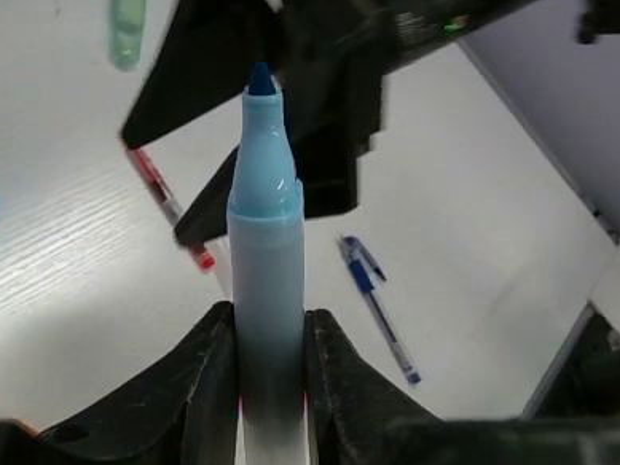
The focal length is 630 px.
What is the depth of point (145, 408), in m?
0.085
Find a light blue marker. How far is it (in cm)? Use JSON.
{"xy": [266, 196], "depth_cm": 11.0}
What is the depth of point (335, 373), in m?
0.099
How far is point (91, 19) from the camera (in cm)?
49.4
